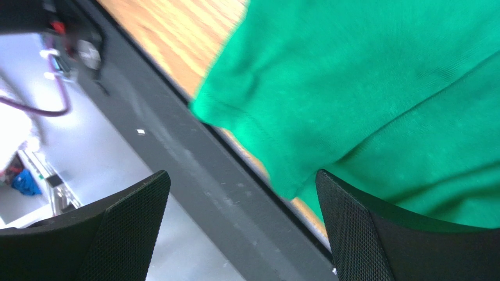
[request] If a scanner read this picture from top to bottom, which of the green hem at pixel <381, 88> or the black rail at pixel <193, 169> would get scanned first?
[reply] the green hem
[request] If the black rail at pixel <193, 169> started tipping sideways toward the green hem at pixel <381, 88>, which side of the black rail at pixel <193, 169>, left or right as the camera sees it, would need a brace?
[reply] right
[request] With focus locked on the black rail at pixel <193, 169>, does the green hem at pixel <381, 88> sit in front of the focus or behind the focus?
[reply] in front of the focus
[request] Measured horizontally, which side edge of the photo is a longer distance from the green hem at pixel <381, 88>: right or left?
[reply] left
[request] If this image were a map with north pointing down, which of the black rail at pixel <193, 169> or the green hem at pixel <381, 88> would lie further north?
[reply] the black rail
